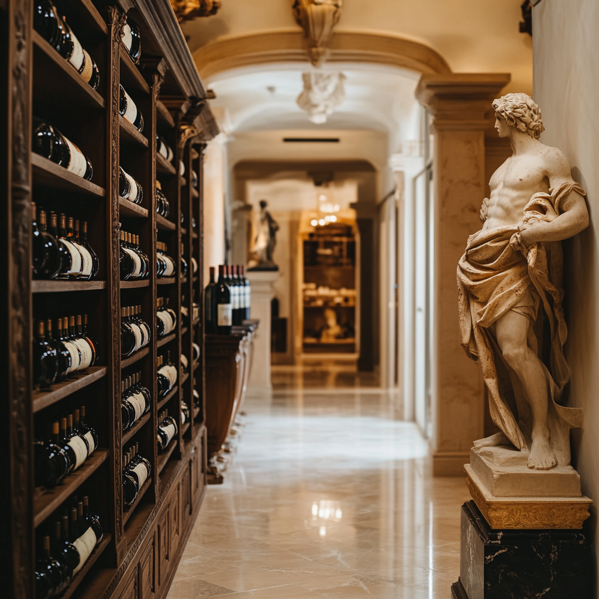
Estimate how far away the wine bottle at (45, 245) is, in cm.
184.9
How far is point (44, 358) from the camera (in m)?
1.838
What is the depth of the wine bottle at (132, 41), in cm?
281.2
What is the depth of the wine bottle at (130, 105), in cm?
285.7
